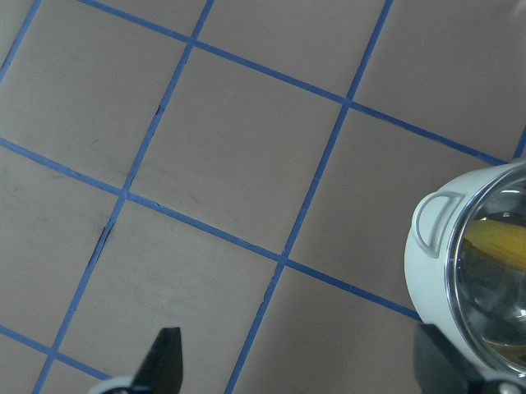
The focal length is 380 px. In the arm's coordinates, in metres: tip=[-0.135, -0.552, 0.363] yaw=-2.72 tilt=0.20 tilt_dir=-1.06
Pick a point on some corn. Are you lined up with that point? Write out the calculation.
Corn: at (499, 240)
Going straight down, the gripper lands at: (280, 265)
Error right in the picture: about 0.247 m
Error up in the picture: about 0.032 m
Picture right, in the arm's axes = (cos(yaw), sin(yaw)) = (cos(-2.72), sin(-2.72)) = (-0.912, -0.409)
Picture up, in the arm's axes = (-sin(yaw), cos(yaw)) = (0.409, -0.912)
Move = error right * picture right + error up * picture up = 0.247 * (-0.912, -0.409) + 0.032 * (0.409, -0.912) = (-0.212, -0.130) m
Target = tip + move = (-0.135, -0.552) + (-0.212, -0.130) = (-0.347, -0.682) m
Distance to move = sqrt((-0.212)^2 + (-0.130)^2) = 0.249 m
Lined up (within 0.02 m)? 0.249 >= 0.02, so no
